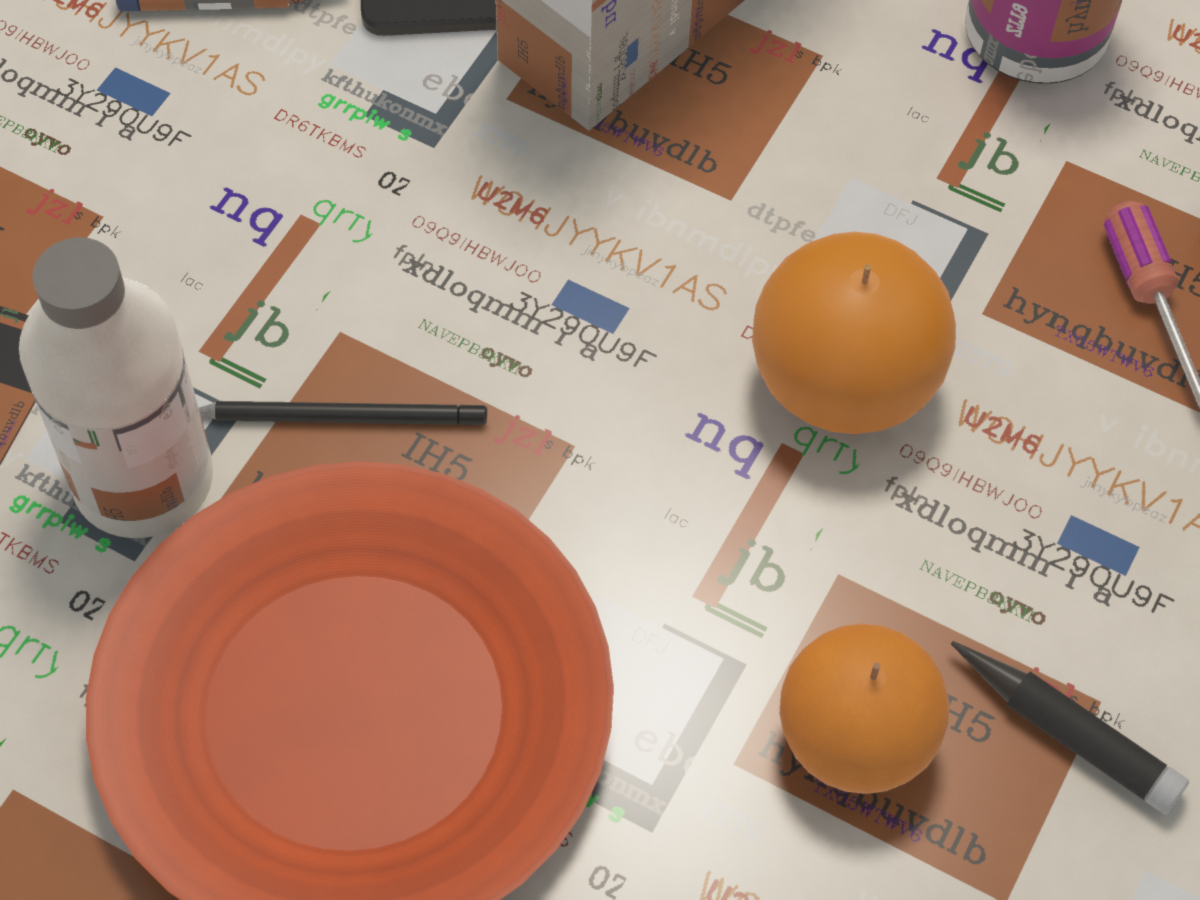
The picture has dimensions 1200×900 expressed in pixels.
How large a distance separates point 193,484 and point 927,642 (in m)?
0.296

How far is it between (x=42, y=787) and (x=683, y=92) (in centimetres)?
41.5

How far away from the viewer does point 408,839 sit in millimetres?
850

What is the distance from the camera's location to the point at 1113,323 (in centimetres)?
97.2

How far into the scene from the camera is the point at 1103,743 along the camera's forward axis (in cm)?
86.1

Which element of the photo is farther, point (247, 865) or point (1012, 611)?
point (1012, 611)

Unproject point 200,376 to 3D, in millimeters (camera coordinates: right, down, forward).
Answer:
(-166, -31, 951)

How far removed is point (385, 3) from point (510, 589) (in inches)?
11.93

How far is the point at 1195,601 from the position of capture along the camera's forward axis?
90.9cm

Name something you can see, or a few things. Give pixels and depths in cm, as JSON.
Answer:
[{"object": "bottle", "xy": [114, 393], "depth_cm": 82.2}, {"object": "screwdriver", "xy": [1148, 270], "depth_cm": 96.2}]

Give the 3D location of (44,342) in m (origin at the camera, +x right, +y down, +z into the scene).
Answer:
(-0.198, -0.038, 0.816)

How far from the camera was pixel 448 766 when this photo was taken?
34.04 inches

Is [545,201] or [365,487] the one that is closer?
[365,487]

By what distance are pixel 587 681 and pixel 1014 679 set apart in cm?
16.4

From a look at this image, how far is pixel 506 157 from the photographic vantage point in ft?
3.309

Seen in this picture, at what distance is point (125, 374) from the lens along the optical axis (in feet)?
2.692

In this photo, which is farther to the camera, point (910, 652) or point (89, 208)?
point (89, 208)

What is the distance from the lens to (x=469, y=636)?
0.891 metres
